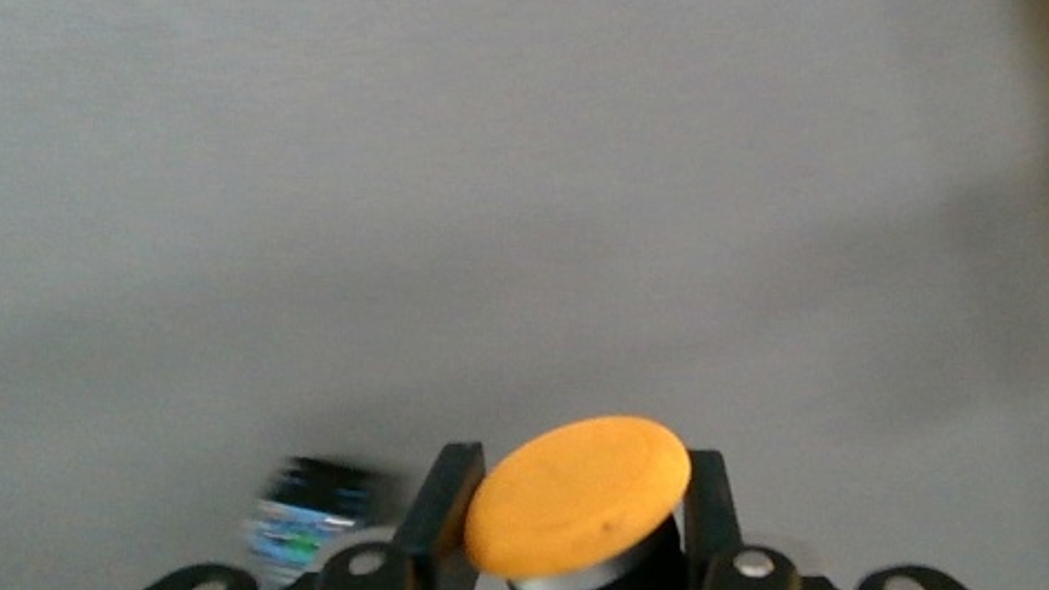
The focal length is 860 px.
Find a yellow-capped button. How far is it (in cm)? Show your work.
Position in the image: (577, 496)
Endpoints: (467, 552), (682, 444)
Apparent size = sqrt((682 - 467)**2 + (552 - 444)**2) = 241 px
Physical size ~ 3.8 cm
Distance from the camera = focal length * physical size / apparent size = 860 * 3.8 / 241 = 13.6 cm
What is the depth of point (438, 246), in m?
0.307
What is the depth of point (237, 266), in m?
0.308
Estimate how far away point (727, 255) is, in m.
0.308
